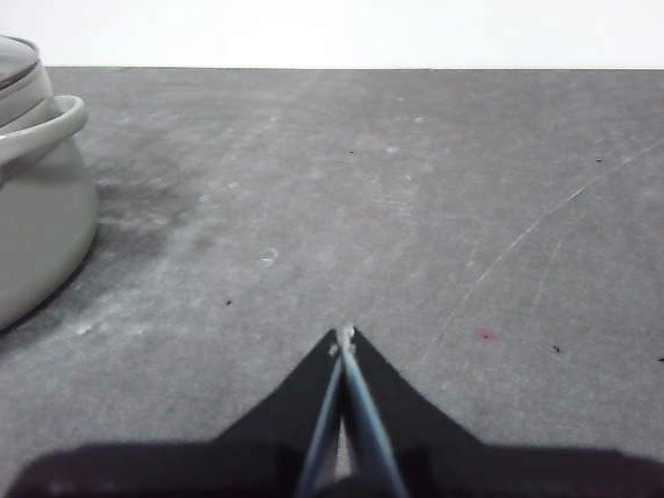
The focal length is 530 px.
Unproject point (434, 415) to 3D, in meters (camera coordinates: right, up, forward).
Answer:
(0.017, -0.028, 0.088)

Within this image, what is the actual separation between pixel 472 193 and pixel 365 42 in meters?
0.396

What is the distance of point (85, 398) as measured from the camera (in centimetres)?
28.0

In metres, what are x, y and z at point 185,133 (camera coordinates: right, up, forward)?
(-0.162, 0.128, 0.586)

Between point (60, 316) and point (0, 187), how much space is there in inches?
3.66

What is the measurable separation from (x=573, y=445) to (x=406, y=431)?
19.1 centimetres

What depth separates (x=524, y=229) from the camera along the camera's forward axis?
38.0 centimetres

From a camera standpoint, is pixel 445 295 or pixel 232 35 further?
pixel 232 35

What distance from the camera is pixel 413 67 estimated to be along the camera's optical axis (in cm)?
73.7

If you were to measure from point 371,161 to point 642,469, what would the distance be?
451 millimetres

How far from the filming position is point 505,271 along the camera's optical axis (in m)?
0.341

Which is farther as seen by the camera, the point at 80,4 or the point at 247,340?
the point at 80,4

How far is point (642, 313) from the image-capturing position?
0.300 m

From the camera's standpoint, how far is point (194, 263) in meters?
0.374

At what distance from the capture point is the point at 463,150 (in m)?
0.502

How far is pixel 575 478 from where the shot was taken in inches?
2.11

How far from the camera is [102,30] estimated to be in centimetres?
82.0

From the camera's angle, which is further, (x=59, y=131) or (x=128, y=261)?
(x=128, y=261)

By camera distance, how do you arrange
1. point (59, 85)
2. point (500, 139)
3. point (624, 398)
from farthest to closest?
1. point (59, 85)
2. point (500, 139)
3. point (624, 398)

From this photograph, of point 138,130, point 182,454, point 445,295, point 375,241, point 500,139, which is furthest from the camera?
point 138,130

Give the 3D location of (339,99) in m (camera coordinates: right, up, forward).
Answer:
(0.009, 0.185, 0.649)

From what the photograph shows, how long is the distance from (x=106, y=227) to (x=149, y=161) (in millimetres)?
124

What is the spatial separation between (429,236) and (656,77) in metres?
0.456
